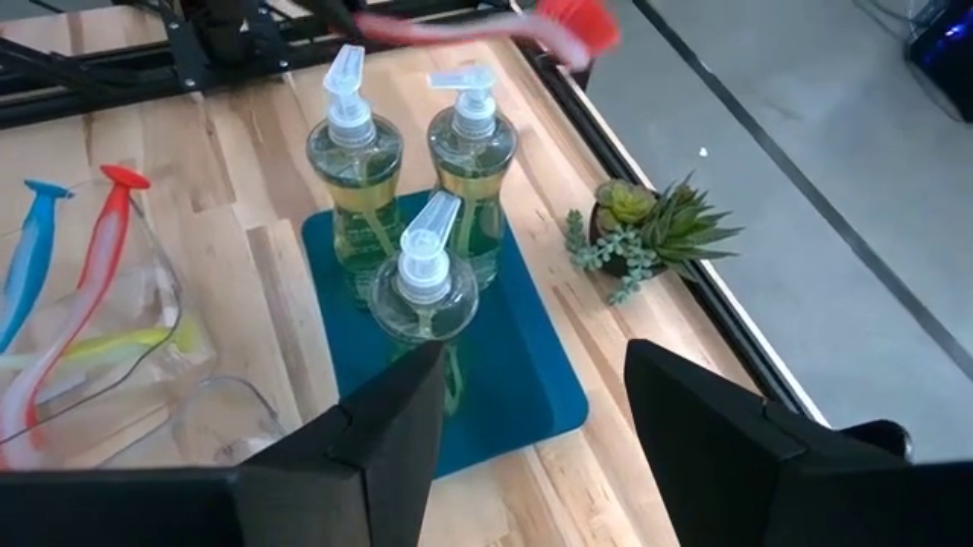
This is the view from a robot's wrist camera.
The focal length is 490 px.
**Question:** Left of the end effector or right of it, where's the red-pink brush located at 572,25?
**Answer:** Right

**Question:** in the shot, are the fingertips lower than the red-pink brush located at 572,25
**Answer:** Yes

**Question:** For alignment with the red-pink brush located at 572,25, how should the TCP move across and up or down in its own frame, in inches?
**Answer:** Right 1.5 in, up 3.8 in

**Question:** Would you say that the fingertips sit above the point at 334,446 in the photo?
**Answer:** Yes

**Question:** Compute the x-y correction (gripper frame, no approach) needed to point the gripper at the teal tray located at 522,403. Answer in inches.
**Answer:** Right 0.5 in, down 8.4 in

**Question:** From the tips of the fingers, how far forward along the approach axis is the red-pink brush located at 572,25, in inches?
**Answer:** 10.4 in

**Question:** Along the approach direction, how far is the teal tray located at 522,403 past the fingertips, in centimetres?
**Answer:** 28.2 cm

